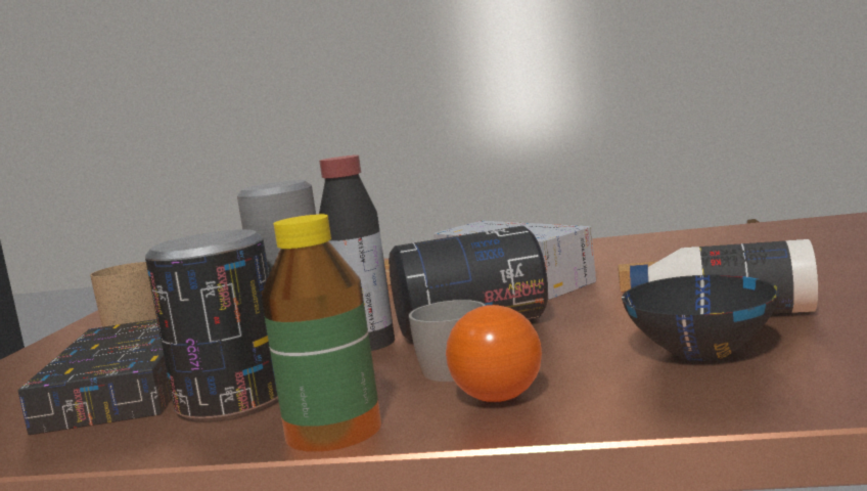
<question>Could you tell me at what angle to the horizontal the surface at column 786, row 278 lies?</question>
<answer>79°</answer>
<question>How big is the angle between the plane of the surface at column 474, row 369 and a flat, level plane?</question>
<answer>90°</answer>
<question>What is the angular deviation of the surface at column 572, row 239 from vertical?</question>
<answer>0°</answer>
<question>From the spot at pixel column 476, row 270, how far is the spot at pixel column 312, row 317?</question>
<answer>194 mm</answer>
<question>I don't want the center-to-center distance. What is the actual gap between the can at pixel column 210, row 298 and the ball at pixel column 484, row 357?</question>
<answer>116 mm</answer>
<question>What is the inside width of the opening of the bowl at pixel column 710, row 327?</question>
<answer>92 mm</answer>
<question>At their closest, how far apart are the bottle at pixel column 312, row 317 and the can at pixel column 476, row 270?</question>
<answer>107 mm</answer>
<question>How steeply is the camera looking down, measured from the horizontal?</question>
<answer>10°</answer>
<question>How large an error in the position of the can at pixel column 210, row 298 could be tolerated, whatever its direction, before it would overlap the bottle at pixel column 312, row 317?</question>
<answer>39 mm</answer>
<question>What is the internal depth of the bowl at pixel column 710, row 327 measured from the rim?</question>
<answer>32 mm</answer>
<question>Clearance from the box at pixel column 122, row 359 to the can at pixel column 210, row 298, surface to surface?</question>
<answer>9 mm</answer>
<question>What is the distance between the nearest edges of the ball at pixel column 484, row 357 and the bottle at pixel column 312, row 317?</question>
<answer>43 mm</answer>
